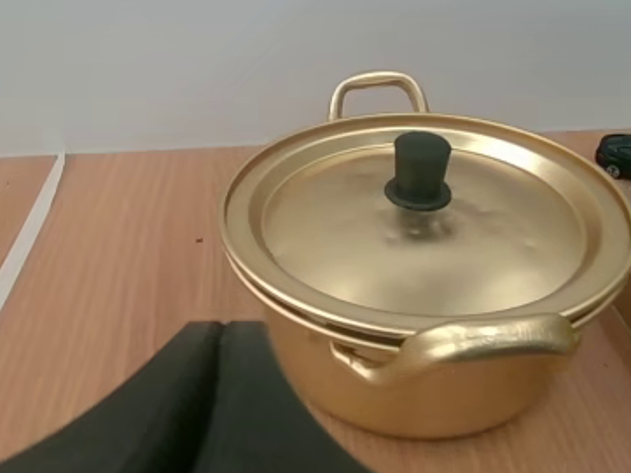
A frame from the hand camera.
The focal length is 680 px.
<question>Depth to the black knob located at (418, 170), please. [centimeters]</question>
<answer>about 27.4 centimeters</answer>
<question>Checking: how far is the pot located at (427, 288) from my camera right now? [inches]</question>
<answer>about 9.7 inches</answer>
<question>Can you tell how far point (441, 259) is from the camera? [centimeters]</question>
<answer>about 25.7 centimeters</answer>
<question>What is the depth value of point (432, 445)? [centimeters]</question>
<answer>about 28.0 centimeters</answer>
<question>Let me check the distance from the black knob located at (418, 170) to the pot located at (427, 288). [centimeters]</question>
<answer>about 5.3 centimeters</answer>
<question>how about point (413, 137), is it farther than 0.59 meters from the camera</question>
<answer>no</answer>
